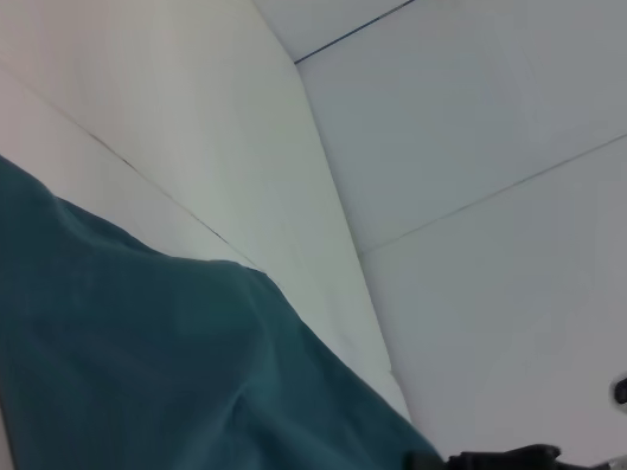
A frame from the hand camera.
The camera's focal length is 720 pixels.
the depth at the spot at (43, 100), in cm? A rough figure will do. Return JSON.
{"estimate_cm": 41}
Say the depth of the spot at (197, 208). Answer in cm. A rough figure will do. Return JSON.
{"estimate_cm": 55}
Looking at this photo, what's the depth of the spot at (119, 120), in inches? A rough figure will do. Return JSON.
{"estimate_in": 19}
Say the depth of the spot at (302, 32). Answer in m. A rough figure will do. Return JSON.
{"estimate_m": 1.16}
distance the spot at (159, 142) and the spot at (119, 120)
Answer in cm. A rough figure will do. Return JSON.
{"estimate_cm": 5}
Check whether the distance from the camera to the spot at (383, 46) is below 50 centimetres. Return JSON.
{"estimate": false}
